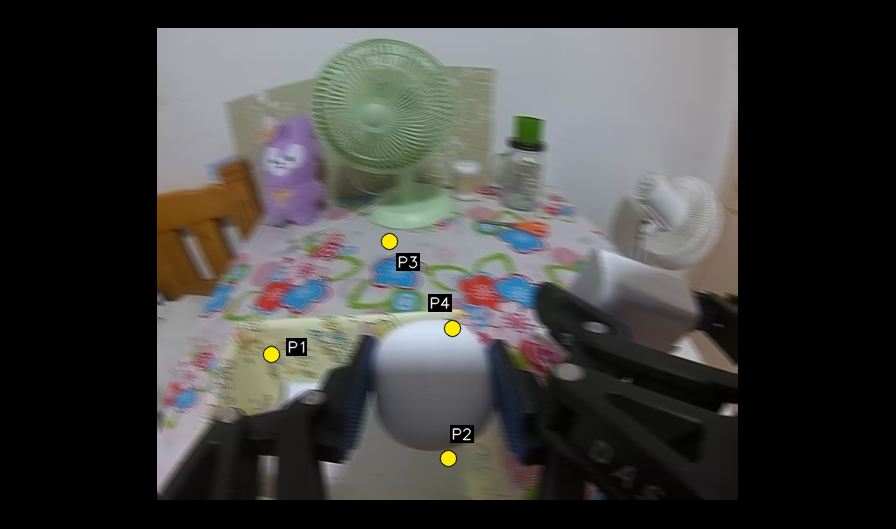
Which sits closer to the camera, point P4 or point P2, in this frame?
point P4
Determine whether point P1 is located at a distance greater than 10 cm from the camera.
Yes.
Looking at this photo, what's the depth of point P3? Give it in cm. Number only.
48.6
